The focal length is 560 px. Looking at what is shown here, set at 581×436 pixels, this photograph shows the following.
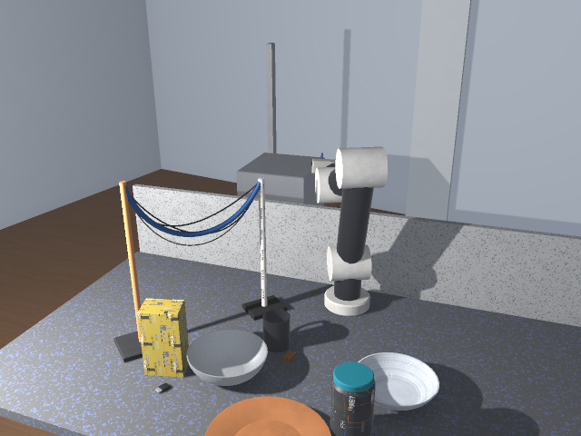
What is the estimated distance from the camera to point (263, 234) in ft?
4.853

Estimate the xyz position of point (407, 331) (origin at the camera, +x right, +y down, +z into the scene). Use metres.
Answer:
(0.305, 0.297, 1.480)

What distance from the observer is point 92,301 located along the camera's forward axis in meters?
1.614

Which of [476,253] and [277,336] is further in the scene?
[476,253]

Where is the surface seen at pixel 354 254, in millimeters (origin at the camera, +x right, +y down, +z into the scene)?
(168, 97, 1481)

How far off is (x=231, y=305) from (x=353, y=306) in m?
0.347

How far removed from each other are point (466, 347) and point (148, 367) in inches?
30.77

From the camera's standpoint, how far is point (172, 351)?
1266mm

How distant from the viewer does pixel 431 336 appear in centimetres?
145.7

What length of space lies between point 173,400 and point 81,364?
0.922ft

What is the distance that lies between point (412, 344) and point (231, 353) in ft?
1.503

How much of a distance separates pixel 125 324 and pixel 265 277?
404 millimetres

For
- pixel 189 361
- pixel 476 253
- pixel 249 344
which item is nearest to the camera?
pixel 189 361

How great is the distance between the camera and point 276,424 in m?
1.149

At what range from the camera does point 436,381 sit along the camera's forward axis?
48.36 inches

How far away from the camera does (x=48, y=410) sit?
1.184m

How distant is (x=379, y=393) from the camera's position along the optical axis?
124.3 centimetres

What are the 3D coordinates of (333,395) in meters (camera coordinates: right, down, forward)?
(0.083, 0.345, 1.087)

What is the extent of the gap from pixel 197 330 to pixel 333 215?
0.520 metres

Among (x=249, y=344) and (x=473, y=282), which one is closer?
(x=249, y=344)

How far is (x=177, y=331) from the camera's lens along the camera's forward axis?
4.083ft

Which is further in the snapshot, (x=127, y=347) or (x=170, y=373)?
(x=127, y=347)

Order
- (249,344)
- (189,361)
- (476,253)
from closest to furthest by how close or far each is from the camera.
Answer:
(189,361)
(249,344)
(476,253)
